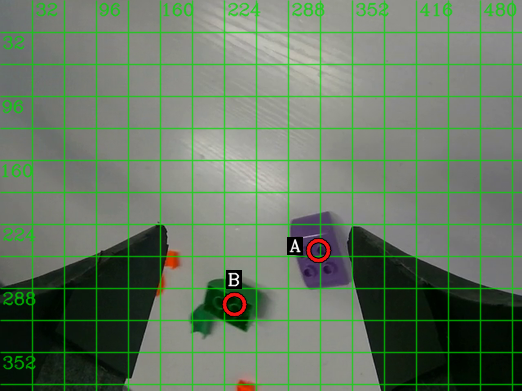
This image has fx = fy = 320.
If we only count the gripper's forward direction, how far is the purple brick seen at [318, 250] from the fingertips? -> 45 mm
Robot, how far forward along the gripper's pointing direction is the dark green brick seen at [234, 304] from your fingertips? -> 26 mm
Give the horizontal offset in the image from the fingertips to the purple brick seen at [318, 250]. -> right 45 mm
